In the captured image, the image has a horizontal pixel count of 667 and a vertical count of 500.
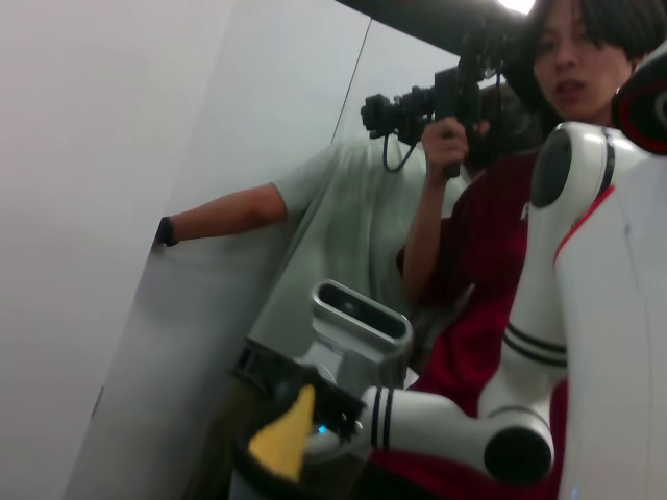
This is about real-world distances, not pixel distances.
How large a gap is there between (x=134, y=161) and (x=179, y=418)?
0.523m

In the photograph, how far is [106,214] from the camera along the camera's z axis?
835mm

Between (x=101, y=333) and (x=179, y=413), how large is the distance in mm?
367

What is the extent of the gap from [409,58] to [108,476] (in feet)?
3.347

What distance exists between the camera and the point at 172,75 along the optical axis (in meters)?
0.855

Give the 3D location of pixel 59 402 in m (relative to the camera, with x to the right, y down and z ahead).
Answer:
(-0.343, 0.192, 0.825)

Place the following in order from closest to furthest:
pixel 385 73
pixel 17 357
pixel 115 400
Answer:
pixel 17 357, pixel 115 400, pixel 385 73

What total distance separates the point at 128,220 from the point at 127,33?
0.796 feet

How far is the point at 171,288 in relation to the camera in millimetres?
1132

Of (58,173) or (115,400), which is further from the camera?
(115,400)

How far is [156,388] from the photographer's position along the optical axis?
1.130 meters

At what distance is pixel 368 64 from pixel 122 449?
898 millimetres

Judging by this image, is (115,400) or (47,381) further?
(115,400)

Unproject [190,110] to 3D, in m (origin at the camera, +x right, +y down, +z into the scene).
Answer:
(-0.186, -0.195, 0.868)

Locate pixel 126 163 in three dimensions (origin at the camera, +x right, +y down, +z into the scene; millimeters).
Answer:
(-264, -120, 841)

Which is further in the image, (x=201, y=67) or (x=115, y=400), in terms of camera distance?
(x=115, y=400)

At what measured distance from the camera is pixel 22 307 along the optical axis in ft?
2.635

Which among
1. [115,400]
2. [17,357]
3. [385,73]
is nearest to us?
[17,357]

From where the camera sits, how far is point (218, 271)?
1.169m

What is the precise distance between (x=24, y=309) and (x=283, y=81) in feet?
2.322

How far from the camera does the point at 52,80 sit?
80.7 centimetres

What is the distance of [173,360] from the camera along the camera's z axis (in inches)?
45.05

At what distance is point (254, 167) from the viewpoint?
123.8 centimetres
